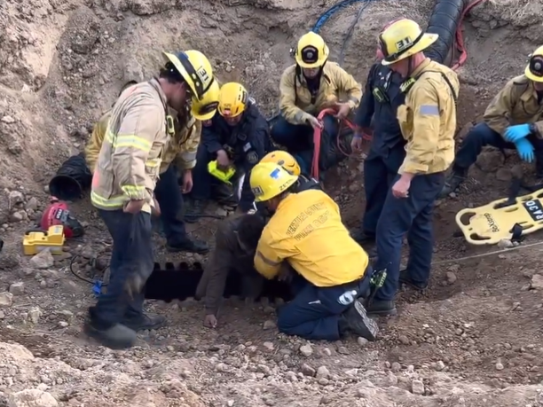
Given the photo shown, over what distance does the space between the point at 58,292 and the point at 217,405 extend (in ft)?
6.60

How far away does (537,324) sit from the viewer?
17.2 ft

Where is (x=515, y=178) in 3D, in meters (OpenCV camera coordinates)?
(2.33, -0.24, 7.05)

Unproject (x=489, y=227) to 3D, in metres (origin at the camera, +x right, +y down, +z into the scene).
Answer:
(1.93, 0.21, 6.54)

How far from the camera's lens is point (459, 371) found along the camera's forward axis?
4857mm

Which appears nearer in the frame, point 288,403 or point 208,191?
point 288,403

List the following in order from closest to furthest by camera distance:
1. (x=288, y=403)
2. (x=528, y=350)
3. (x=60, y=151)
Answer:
(x=288, y=403)
(x=528, y=350)
(x=60, y=151)

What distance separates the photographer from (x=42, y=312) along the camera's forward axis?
5327mm

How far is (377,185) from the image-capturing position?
6170mm

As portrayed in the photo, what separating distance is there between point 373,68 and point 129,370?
2.99 meters

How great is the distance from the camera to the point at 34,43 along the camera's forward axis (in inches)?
295

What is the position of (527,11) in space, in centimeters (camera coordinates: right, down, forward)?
(277, -208, 797)

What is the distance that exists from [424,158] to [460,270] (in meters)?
1.64

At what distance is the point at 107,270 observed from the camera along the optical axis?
5.73m

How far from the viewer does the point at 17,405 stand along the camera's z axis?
387 centimetres

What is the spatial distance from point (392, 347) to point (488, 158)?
112 inches

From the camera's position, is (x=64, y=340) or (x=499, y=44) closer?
(x=64, y=340)

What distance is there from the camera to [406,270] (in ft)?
19.9

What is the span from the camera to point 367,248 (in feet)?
21.8

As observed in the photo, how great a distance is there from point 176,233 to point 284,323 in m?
1.68

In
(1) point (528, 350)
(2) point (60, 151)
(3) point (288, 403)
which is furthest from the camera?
(2) point (60, 151)

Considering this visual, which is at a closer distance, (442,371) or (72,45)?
(442,371)

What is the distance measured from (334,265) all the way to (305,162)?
2280mm
